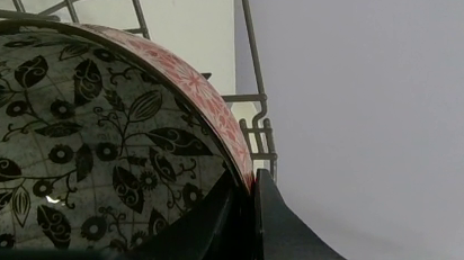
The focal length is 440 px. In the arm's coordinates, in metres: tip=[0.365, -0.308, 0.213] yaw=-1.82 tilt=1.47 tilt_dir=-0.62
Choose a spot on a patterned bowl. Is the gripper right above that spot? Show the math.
Patterned bowl: pixel (70, 136)
Going straight down, the gripper lands at: (13, 184)
Error right in the picture ≈ 0.005 m
Error up in the picture ≈ 0.020 m
Picture right, in the arm's axes = (cos(yaw), sin(yaw)) = (cos(-1.82), sin(-1.82)) = (-0.247, -0.969)
Picture up, in the arm's axes = (-sin(yaw), cos(yaw)) = (0.969, -0.247)
Move = error right * picture right + error up * picture up = 0.005 * (-0.247, -0.969) + 0.020 * (0.969, -0.247) = (0.018, -0.010) m
New position = tip + move = (0.365, -0.308) + (0.018, -0.010) = (0.383, -0.318) m
Distance to move = sqrt(0.018^2 + (-0.010)^2) = 0.021 m
Lined up (within 0.02 m)? 0.021 >= 0.02, so no
